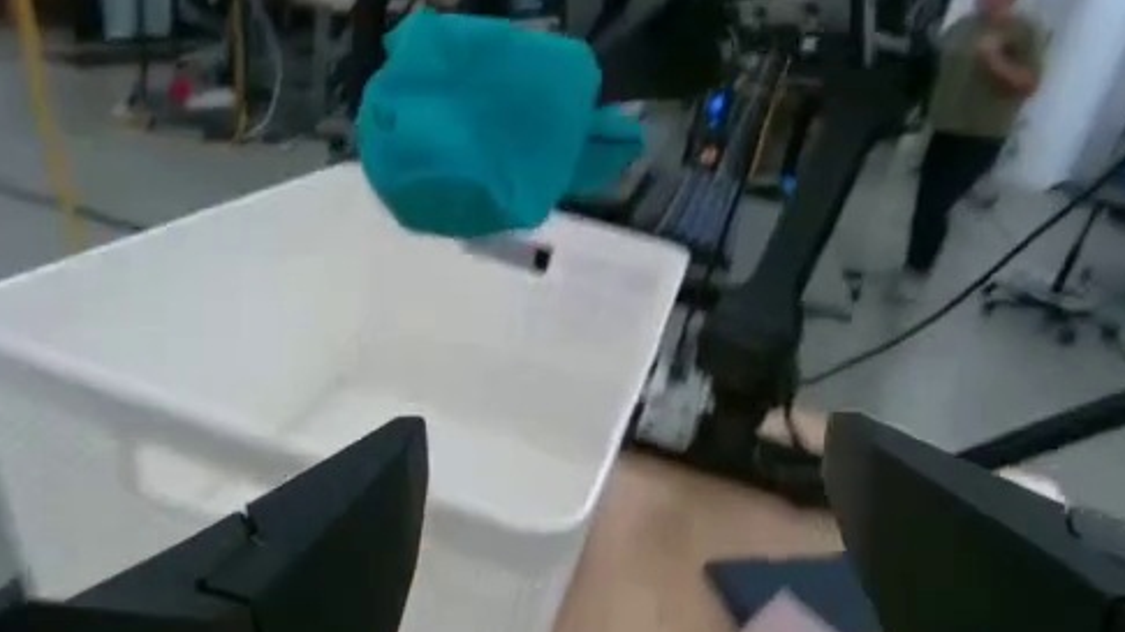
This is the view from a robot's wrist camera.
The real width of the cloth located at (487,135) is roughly 7 centimeters.
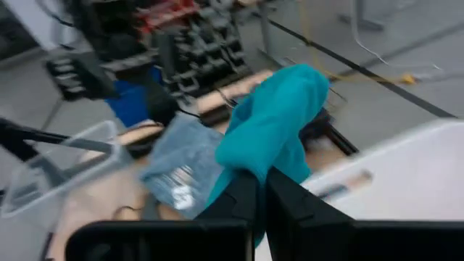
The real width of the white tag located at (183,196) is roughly 4 centimeters.
